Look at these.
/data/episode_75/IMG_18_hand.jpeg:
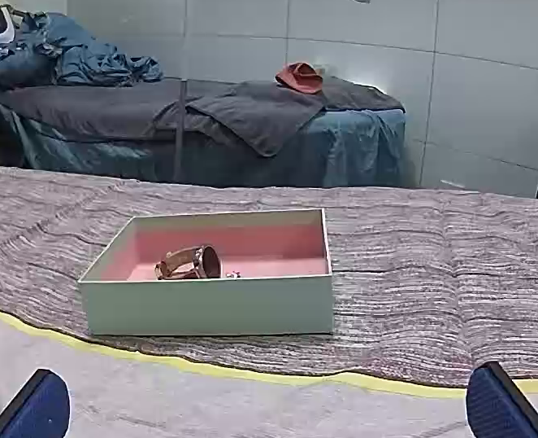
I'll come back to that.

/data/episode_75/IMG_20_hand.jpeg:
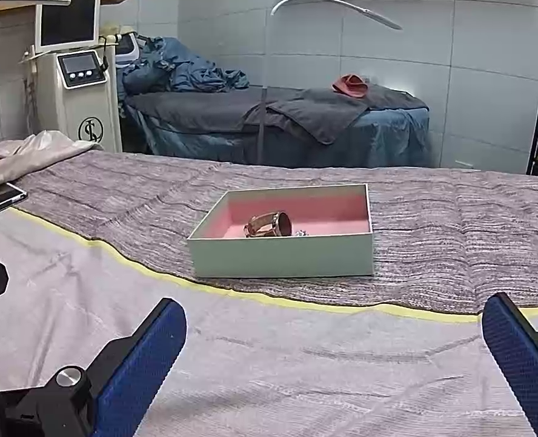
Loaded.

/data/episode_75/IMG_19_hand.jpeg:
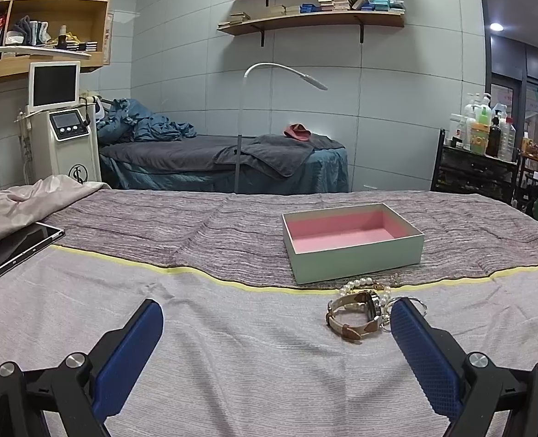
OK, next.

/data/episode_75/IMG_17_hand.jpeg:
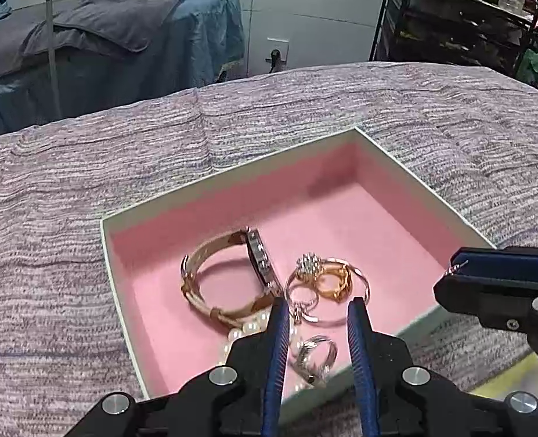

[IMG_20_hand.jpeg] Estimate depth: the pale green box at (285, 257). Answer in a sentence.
Along the camera's viewing axis, the pale green box at (285, 257) is 38.2 centimeters out.

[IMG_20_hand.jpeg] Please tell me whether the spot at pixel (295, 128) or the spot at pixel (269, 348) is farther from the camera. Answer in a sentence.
Looking at the spot at pixel (295, 128) and the spot at pixel (269, 348), the one further back is the spot at pixel (295, 128).

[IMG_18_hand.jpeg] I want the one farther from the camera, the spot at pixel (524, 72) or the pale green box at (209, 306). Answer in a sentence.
Seen from the camera, of the spot at pixel (524, 72) and the pale green box at (209, 306) the further one is the spot at pixel (524, 72).

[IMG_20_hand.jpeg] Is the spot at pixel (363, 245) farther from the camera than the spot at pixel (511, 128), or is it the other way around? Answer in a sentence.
Comparing how far the spot at pixel (363, 245) and the spot at pixel (511, 128) are from the camera, the farther is the spot at pixel (511, 128).

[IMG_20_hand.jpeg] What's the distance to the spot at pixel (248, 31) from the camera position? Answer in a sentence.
In camera coordinates, the spot at pixel (248, 31) has a depth of 218.2 centimeters.

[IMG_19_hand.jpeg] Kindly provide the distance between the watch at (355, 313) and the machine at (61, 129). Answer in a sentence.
The direct distance between the watch at (355, 313) and the machine at (61, 129) works out to 153.4 centimeters.

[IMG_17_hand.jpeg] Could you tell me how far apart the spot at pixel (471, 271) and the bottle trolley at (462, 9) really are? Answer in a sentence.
A string stretched from the spot at pixel (471, 271) to the bottle trolley at (462, 9) would measure 82.0 centimeters.

